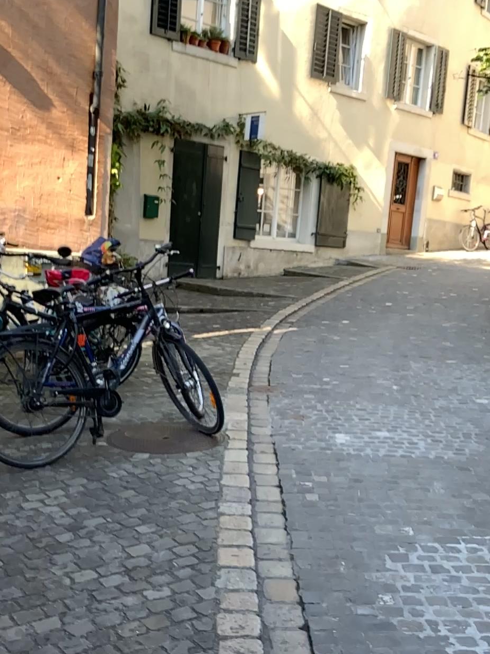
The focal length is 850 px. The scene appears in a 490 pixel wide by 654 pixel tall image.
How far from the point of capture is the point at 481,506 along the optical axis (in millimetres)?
4262

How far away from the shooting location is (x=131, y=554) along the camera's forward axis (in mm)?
3443

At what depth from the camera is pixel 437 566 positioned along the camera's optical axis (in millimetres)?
3520

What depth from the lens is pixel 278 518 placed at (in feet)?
13.0

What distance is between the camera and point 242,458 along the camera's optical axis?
15.8 feet

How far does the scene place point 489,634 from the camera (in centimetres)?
295

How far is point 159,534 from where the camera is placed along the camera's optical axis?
366 cm

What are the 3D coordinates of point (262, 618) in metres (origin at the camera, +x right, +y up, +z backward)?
(0.06, -1.03, -2.98)

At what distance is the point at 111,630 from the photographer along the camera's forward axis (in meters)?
2.81

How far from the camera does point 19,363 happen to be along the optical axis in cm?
479

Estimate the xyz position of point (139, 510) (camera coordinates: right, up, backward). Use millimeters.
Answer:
(-492, -856, -3948)
